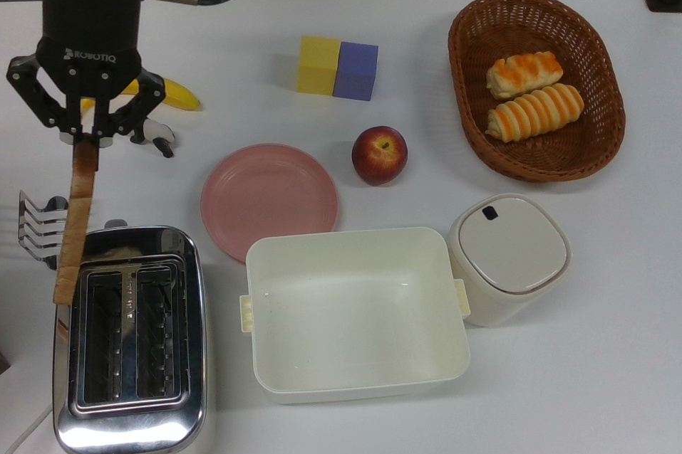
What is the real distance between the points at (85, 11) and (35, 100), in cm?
10.5
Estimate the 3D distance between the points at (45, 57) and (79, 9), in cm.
6.5
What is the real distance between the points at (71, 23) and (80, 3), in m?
0.02
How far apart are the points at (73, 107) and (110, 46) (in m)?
0.07
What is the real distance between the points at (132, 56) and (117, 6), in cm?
5.7
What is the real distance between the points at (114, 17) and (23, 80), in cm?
10.3
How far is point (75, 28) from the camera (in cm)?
47.8
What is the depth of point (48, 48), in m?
0.51
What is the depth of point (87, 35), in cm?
48.1
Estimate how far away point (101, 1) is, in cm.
46.8
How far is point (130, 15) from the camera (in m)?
0.49
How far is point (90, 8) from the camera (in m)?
0.47
